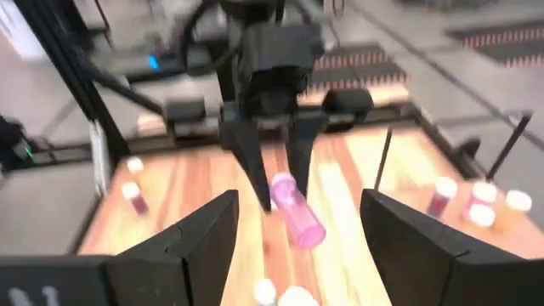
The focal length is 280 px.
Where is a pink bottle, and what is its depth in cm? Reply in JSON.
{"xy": [307, 230], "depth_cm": 19.1}
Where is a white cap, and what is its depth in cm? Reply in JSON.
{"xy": [480, 212], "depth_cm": 35.3}
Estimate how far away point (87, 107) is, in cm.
54.1
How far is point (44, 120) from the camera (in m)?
2.307
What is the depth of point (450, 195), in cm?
38.5
